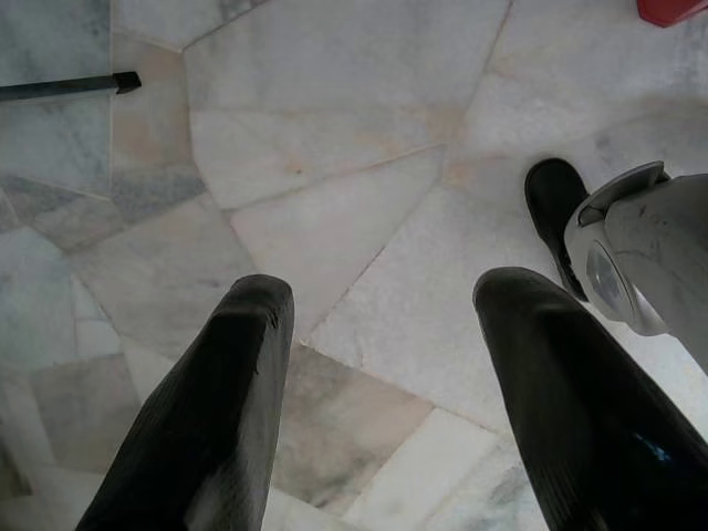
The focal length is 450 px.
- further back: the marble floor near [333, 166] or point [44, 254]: Point [44, 254].
